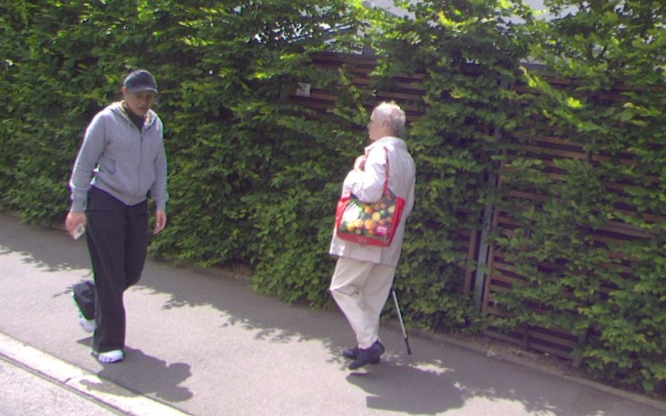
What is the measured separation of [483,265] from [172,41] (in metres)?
3.29

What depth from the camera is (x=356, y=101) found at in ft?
18.1

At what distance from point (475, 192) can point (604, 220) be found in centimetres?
102

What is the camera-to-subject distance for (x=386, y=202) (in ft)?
14.1

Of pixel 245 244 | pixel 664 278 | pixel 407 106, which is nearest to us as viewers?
pixel 664 278

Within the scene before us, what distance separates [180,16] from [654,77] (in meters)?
4.03

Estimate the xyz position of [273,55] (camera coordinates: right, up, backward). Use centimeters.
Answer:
(-46, 118, -605)

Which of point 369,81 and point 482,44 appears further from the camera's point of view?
point 369,81

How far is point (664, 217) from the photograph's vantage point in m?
4.35

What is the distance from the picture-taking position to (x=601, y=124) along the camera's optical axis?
14.1 ft

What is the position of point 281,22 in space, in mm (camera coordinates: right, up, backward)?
(-401, 1457, -6113)

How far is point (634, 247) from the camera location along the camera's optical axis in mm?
4348

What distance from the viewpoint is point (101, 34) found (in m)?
7.05

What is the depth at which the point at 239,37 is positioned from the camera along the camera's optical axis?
6250 millimetres

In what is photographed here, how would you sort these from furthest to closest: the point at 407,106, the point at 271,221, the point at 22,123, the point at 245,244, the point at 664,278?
the point at 22,123, the point at 245,244, the point at 271,221, the point at 407,106, the point at 664,278

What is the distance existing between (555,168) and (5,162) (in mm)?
6076

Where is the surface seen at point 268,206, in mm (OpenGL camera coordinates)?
(-492, 20, -6180)

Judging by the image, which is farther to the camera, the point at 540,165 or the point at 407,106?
the point at 407,106

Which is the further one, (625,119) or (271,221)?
(271,221)

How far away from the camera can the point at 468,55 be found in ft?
16.2

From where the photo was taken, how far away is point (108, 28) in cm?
703

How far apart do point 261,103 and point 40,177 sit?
3.26m

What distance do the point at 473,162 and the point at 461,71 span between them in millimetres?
619
